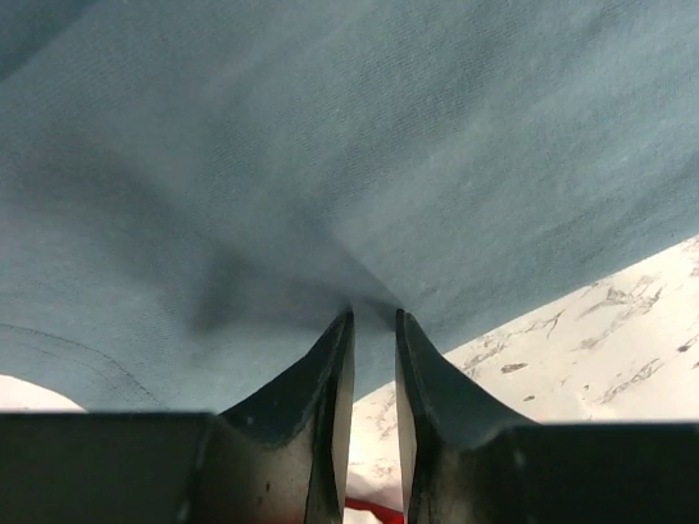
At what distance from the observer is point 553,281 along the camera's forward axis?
6.13 inches

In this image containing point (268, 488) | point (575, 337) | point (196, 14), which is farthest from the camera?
point (575, 337)

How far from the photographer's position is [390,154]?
0.112 meters

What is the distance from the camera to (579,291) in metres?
0.166

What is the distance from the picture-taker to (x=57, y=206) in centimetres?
10.9

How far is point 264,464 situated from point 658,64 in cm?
11.4

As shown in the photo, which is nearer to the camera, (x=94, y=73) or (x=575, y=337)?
(x=94, y=73)

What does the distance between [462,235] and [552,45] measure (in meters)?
0.052

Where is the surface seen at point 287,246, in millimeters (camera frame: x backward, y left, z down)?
(-128, 15, -4)

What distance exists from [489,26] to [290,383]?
3.04 inches

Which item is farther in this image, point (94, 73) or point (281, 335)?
point (281, 335)

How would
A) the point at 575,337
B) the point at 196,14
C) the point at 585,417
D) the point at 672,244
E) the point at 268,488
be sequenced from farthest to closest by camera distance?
the point at 585,417 → the point at 575,337 → the point at 672,244 → the point at 196,14 → the point at 268,488

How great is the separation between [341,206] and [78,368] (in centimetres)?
9.3

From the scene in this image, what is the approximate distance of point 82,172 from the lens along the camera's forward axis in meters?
0.104

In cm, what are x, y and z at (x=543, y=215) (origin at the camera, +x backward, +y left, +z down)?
(-13.3, -5.2, -1.3)

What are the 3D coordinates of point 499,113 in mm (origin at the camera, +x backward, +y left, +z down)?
(-108, -33, -33)

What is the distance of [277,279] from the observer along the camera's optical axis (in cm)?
13.6

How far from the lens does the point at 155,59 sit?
90 millimetres

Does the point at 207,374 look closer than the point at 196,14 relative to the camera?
No

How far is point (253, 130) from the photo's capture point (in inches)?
4.05

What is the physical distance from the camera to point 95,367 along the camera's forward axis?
15.0 cm

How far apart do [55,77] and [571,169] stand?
11.3cm

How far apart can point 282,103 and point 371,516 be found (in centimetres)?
22.3
